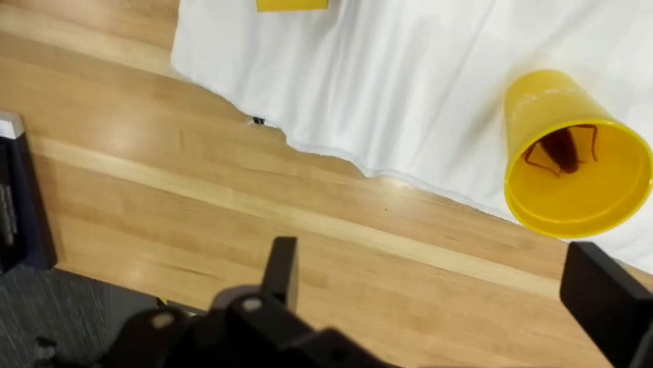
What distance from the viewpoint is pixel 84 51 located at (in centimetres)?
46.1

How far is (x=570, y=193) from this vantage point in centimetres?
35.0

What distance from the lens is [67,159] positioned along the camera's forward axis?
0.533 meters

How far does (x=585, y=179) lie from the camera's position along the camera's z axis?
0.348 meters

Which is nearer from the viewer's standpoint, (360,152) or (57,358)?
(360,152)

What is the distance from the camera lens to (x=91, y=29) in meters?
0.449

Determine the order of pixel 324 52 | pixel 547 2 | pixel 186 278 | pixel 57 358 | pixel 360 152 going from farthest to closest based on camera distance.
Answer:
pixel 57 358 > pixel 186 278 > pixel 360 152 > pixel 324 52 > pixel 547 2

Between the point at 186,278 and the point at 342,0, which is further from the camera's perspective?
the point at 186,278

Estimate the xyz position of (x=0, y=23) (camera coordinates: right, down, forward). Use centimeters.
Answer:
(-29.7, -14.6, 46.3)

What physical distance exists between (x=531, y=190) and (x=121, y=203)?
43.2cm

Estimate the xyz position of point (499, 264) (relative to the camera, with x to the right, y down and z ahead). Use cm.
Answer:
(18.2, 8.4, 50.1)

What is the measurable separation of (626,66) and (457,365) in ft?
1.275

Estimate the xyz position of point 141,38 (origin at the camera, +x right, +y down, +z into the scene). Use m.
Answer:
(-0.164, -0.128, 0.445)

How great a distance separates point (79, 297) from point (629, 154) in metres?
2.221

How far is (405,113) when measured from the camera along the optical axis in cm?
43.0

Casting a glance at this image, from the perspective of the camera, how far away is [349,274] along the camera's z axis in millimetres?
547

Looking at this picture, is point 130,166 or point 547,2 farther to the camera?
point 130,166

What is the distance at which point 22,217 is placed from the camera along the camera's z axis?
56.8 centimetres

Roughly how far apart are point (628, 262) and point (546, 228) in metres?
0.200

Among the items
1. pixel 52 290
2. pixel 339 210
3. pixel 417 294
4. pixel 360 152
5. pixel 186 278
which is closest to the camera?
pixel 360 152

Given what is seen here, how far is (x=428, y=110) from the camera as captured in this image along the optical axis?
42.5cm

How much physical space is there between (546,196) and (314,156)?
0.709ft

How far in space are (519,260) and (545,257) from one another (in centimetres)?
2.5
